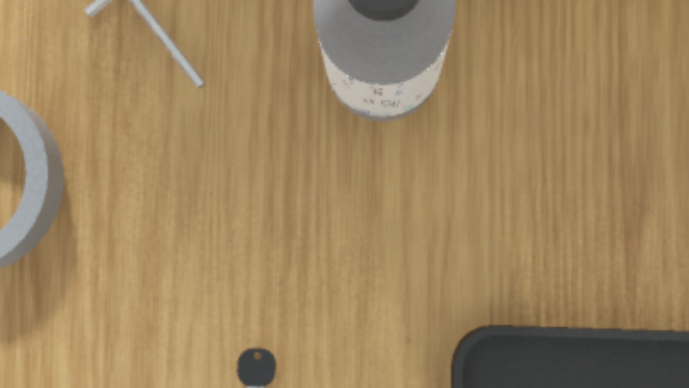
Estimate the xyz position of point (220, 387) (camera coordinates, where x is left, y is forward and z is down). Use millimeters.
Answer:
(64, 470, 99)

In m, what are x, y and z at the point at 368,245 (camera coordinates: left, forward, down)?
(-0.012, 0.474, 0.027)

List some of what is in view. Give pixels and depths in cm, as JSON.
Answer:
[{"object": "bottle", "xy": [383, 24], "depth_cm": 35.7}, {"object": "hex key", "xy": [152, 26], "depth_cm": 48.5}]

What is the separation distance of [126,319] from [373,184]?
146 millimetres

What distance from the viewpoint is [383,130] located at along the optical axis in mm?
480

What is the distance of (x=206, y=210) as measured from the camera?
479 mm

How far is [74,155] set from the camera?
485mm

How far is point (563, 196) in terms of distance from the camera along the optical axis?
473 millimetres

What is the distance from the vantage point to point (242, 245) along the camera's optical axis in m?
0.477

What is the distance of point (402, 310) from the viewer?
470 millimetres

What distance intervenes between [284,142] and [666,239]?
7.75 inches

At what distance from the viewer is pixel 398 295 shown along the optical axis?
0.471 m

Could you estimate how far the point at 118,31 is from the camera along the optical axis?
1.611 ft
